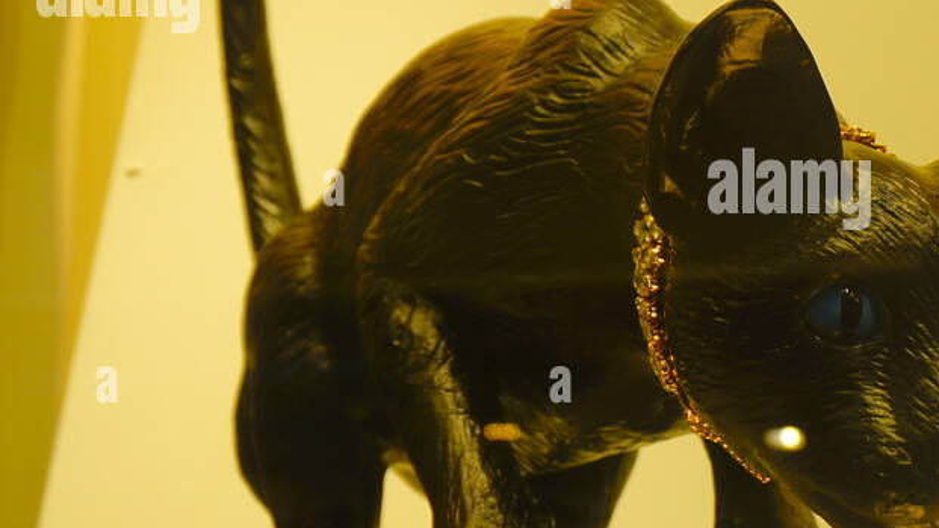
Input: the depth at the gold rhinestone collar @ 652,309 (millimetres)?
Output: about 1107 mm
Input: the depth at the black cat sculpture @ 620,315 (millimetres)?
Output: about 1140 mm
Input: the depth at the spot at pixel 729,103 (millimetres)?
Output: about 1061 mm
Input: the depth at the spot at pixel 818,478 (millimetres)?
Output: about 1076 mm
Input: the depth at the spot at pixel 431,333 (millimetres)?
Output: about 1169 mm
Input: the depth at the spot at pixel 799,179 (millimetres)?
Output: about 1078 mm
